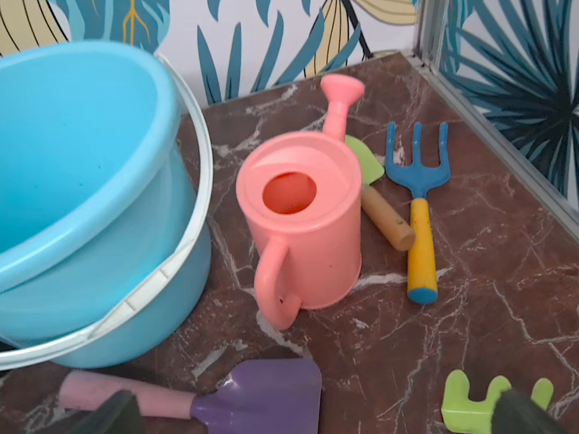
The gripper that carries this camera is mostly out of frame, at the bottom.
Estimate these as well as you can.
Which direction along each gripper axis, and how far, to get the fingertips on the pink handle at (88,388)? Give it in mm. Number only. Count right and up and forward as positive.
[-177, -163, 130]

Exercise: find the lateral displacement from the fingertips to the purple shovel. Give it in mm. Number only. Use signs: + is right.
-43

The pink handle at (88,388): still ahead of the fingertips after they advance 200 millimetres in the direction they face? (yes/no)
no

